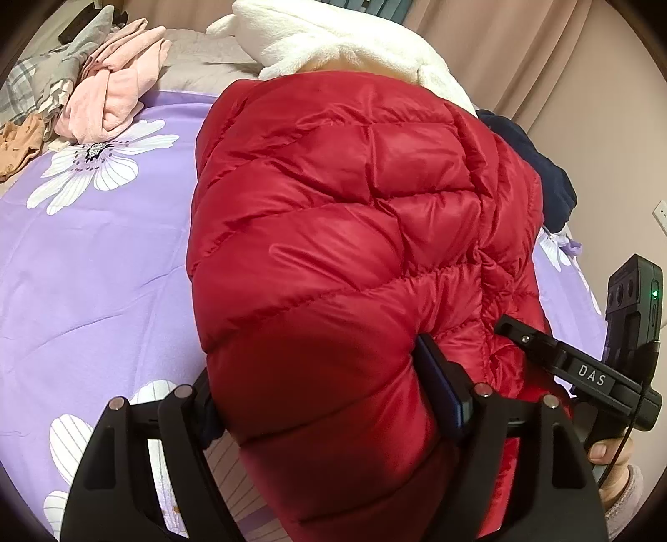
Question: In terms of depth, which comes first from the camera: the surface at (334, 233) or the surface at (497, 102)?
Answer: The surface at (334, 233)

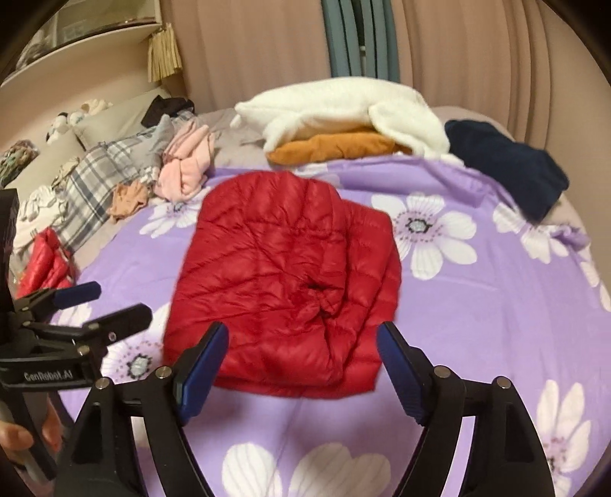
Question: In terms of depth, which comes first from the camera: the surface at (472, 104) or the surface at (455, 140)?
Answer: The surface at (455, 140)

